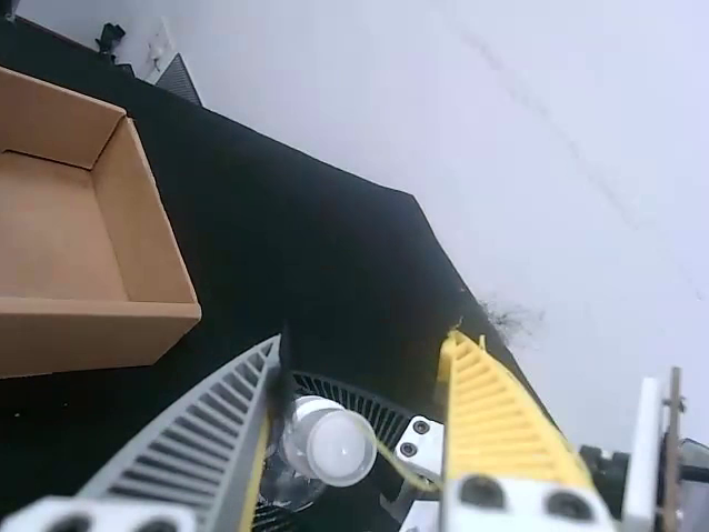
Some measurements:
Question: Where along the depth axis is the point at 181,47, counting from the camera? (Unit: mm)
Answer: The point at 181,47 sits about 1191mm away.

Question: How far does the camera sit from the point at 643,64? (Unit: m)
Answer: Looks like 0.613m.

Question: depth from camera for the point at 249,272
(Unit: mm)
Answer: It's roughly 408mm from the lens.

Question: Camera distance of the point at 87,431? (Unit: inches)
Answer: I'd estimate 9.3in.

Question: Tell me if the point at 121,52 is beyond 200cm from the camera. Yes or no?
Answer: no

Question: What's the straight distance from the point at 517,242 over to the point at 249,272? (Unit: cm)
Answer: Just about 44.1cm.

